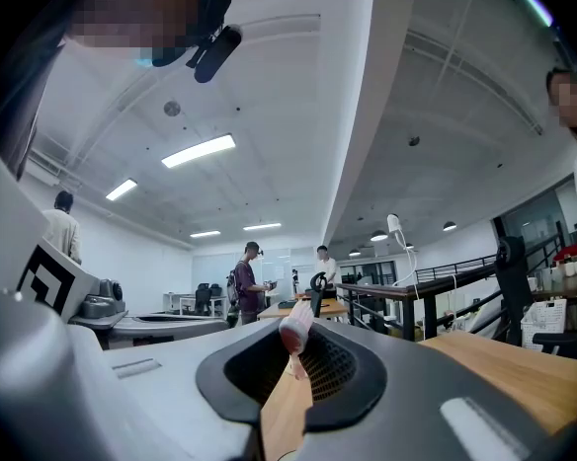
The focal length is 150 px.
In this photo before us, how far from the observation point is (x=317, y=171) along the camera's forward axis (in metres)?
3.208

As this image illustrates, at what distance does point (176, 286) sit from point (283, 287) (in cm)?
392.4

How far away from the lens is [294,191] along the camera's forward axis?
12.805 ft

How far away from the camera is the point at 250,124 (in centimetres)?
217.7

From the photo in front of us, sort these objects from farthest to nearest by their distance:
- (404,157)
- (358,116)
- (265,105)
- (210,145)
(404,157)
(265,105)
(210,145)
(358,116)

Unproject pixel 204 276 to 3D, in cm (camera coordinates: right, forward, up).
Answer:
(-316.9, 503.9, -169.0)

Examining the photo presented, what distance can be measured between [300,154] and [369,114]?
2119 mm

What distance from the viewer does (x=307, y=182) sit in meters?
3.559

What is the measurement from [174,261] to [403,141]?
742.5cm

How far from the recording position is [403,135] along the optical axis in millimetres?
2038

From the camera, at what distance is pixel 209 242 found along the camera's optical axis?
18.227 ft

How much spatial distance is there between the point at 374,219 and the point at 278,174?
12.744ft

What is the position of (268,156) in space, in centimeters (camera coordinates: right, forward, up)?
(-40.9, 283.3, 147.7)

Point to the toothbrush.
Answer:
(295,327)

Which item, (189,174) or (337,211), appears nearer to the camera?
(337,211)

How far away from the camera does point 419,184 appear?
10.247ft

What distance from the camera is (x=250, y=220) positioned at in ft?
17.789

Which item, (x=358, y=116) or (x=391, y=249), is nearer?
(x=358, y=116)
